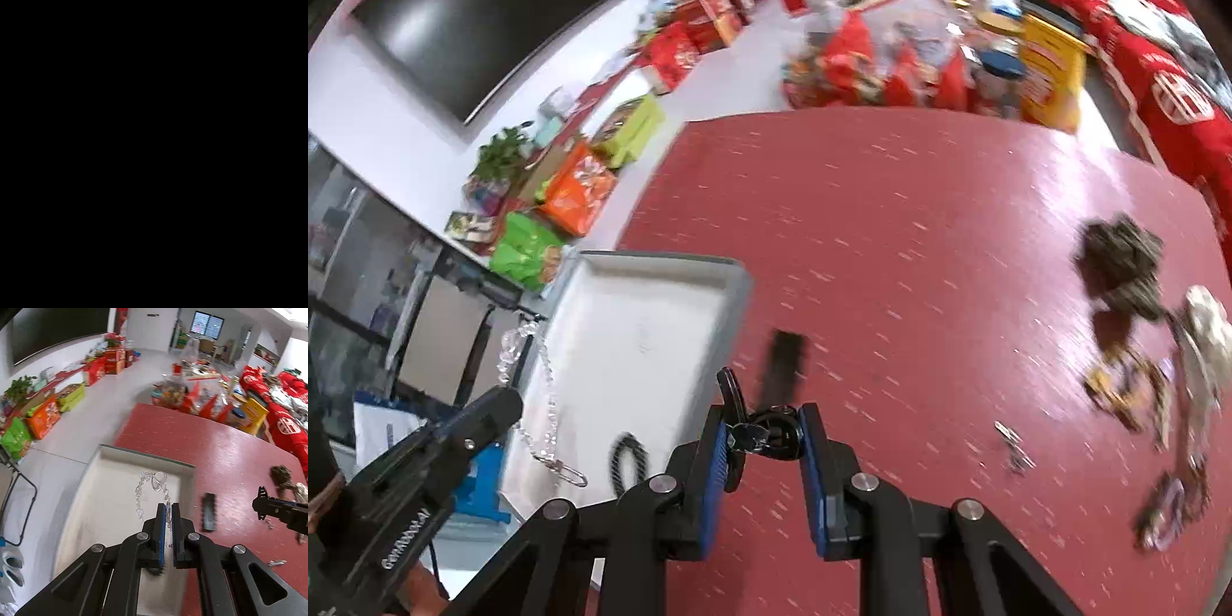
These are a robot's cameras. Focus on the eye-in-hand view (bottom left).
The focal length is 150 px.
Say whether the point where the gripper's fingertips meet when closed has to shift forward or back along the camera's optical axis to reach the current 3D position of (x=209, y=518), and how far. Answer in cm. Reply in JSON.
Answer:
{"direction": "forward", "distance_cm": 12.7}

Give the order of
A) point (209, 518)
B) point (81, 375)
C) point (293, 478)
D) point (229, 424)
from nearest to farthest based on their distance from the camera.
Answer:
point (209, 518) → point (293, 478) → point (229, 424) → point (81, 375)

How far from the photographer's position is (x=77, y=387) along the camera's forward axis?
1318 millimetres

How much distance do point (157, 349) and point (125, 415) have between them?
381.8cm

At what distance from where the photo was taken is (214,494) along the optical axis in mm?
294

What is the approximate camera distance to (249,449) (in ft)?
1.331

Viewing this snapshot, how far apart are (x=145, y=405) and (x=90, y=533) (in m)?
0.412

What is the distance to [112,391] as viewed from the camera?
162.9 cm

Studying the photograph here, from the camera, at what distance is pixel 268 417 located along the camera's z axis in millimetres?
1263

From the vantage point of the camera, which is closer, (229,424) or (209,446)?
(209,446)

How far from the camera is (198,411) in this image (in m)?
0.674

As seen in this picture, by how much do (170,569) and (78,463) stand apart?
3.156 ft

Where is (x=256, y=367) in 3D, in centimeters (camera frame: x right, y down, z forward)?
(292.6, -293.7, 286.8)

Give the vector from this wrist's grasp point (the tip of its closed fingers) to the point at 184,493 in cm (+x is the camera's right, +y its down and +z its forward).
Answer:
(4.8, 2.2, 15.8)

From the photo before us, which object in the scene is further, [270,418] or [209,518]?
[270,418]

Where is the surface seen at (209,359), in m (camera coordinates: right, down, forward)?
(0.605, -1.224, 1.320)

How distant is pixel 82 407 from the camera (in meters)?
1.375

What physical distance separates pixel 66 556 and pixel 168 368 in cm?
306.3

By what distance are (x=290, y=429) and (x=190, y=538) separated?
1577 mm

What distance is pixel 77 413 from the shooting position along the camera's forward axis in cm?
130.3

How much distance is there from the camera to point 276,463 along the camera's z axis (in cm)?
38.7

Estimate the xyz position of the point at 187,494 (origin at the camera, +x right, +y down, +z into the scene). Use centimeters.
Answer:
(6.6, 6.4, 27.5)

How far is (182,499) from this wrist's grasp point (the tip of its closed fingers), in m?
0.159

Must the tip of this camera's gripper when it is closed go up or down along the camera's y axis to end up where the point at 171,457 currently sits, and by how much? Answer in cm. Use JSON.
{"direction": "up", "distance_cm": 5.3}

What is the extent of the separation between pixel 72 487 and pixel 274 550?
1.027 metres

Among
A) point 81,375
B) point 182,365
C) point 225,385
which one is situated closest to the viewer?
point 225,385
